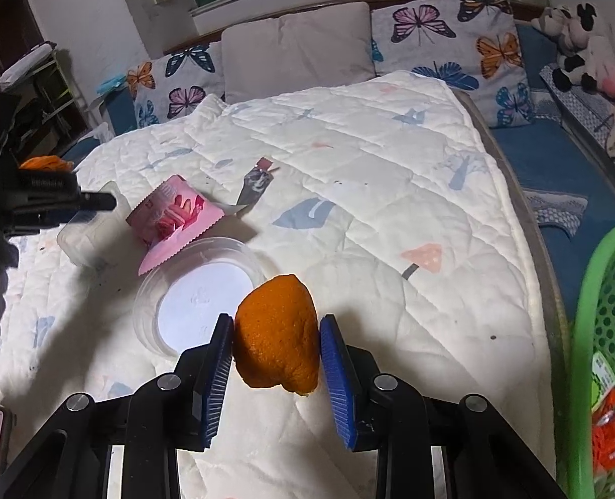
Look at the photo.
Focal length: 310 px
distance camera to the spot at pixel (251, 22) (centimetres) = 94.0
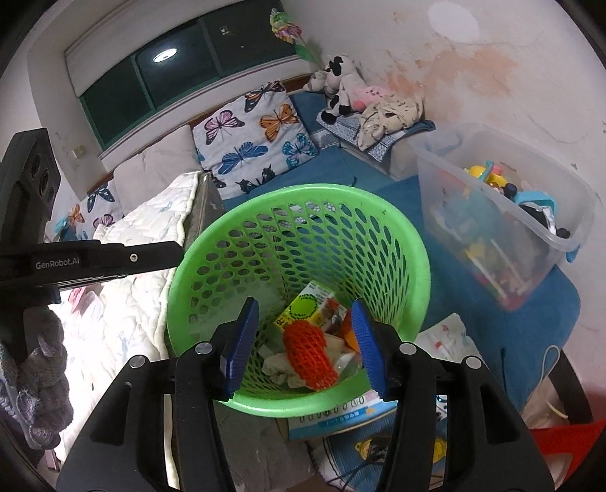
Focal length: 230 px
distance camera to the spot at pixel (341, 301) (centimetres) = 38.0
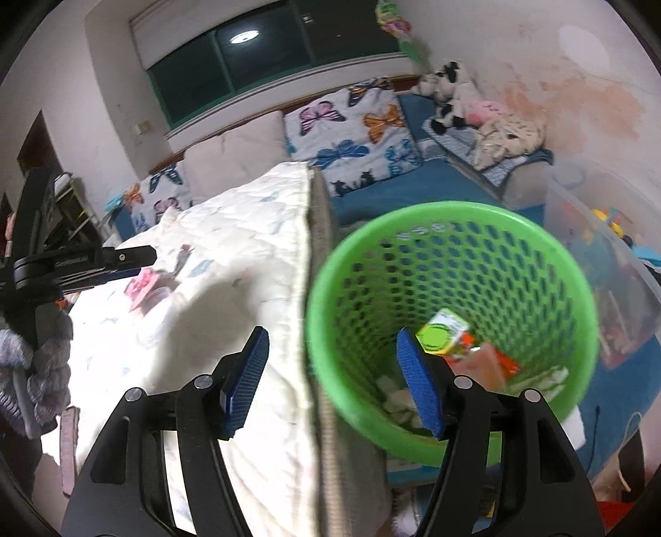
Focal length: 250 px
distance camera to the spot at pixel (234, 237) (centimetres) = 38.0
